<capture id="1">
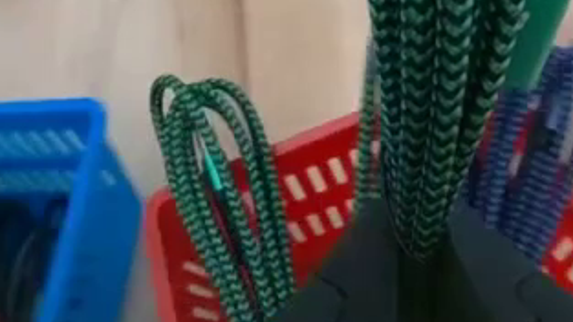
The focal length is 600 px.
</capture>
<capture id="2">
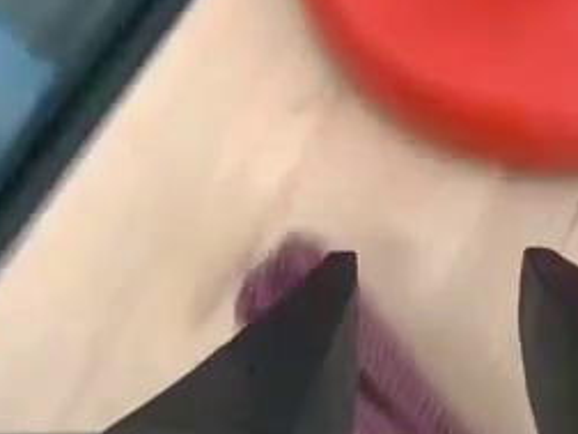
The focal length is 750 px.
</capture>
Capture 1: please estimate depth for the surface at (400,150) 8.5 cm.
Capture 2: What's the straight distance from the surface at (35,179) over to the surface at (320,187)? 7.7 cm.
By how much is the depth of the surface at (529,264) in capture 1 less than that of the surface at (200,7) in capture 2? 13.7 cm.
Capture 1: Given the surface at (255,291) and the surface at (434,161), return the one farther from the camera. The surface at (255,291).
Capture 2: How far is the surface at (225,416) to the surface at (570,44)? 14.0 cm.
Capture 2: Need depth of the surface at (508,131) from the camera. 17.1 cm.
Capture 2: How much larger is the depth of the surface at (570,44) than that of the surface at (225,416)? 10.6 cm.
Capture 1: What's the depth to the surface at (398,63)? 7.9 cm.
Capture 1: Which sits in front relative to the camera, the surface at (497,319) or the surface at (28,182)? The surface at (497,319).
